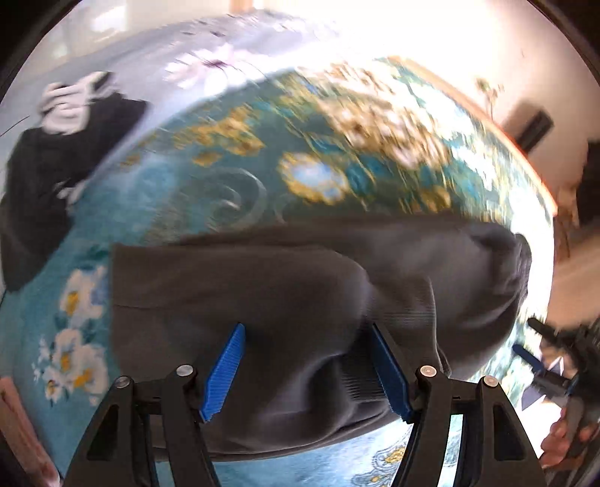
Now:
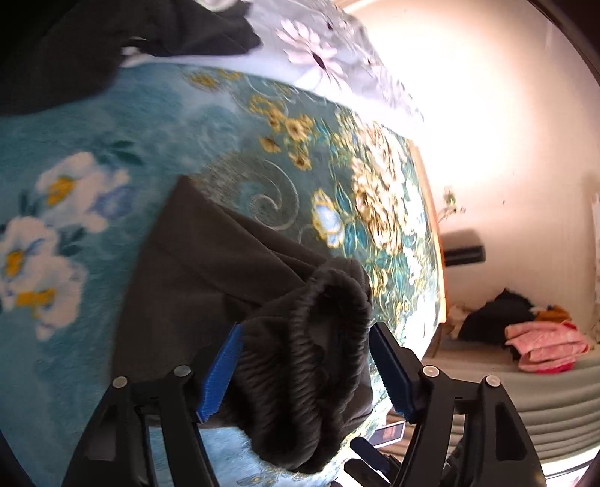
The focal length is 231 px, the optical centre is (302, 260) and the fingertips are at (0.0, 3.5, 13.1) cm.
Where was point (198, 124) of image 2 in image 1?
[136, 194]
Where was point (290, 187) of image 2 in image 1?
[245, 177]
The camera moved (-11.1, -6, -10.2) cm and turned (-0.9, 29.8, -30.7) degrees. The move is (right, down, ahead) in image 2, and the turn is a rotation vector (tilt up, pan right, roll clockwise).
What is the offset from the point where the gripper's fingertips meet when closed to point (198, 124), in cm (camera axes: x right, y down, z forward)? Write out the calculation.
Same point in image 1: (136, 194)
Lens distortion: too large to triangulate
Estimated depth ~ 21.7 cm
Right of the camera ~ -12.2 cm
Down from the camera ~ -16.1 cm
Offset = (right, down, depth) - fingertips = (-12.2, -16.1, 21.7) - (0.0, 3.5, 13.1) = (-12.2, -19.6, 8.6) cm
Between the fingers? no
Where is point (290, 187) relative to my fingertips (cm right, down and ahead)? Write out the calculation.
Same point in image 1: (245, 177)
Lens distortion: small
With the camera's turn undone = (245, 177) rotated by (0.9, -29.8, 30.7) degrees = (164, 93)
Parallax in x = 164 - 290 = -126 px
Pixels from centre = 164 - 302 = -138 px
Depth = (focal length * move right - pixels from centre * move ahead) / parallax = (231 * (-11.1) - (-138) * (-10.2)) / (-126) = (-2564.1 - 1407.6) / (-126) = -3971.7 / (-126) = 31.5 cm
Right of the camera ~ -1.6 cm
Down from the camera ~ -10.3 cm
Offset = (right, down, depth) - fingertips = (-1.6, -10.3, 31.5) - (0.0, 3.5, 13.1) = (-1.6, -13.8, 18.4) cm
Between the fingers? no
